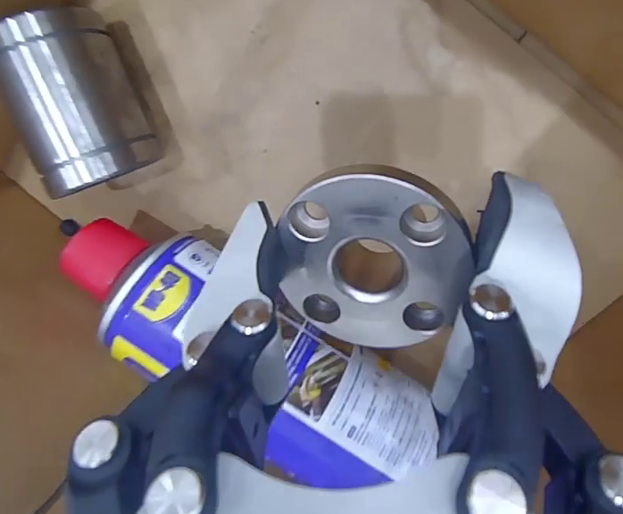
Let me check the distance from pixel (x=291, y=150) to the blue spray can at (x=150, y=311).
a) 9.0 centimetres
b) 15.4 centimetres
a) 9.0 centimetres

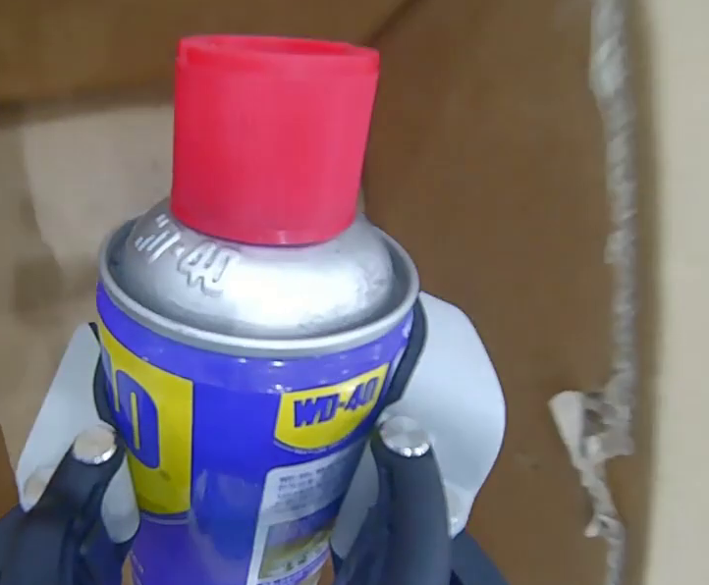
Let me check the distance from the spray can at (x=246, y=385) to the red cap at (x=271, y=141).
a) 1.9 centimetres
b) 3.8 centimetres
b) 3.8 centimetres

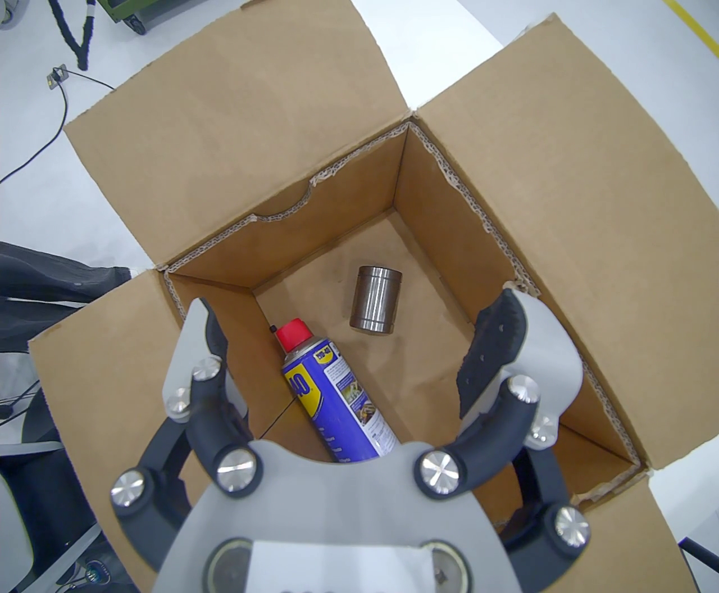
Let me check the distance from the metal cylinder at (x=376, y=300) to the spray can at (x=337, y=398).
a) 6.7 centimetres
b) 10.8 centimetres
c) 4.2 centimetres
b) 10.8 centimetres

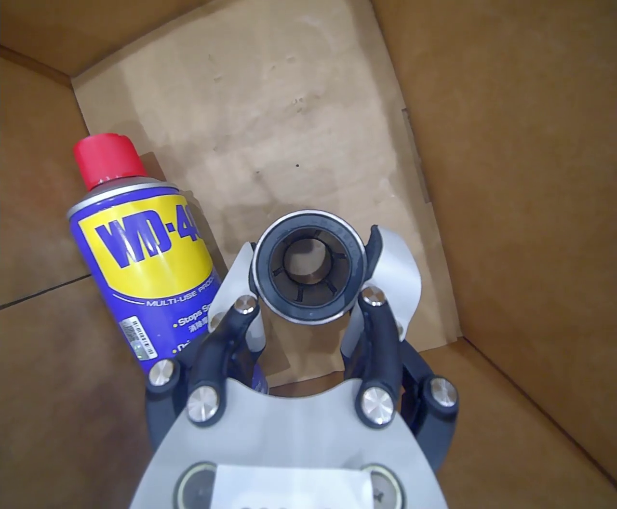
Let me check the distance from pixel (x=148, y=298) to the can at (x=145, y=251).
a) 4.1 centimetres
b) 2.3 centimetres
b) 2.3 centimetres

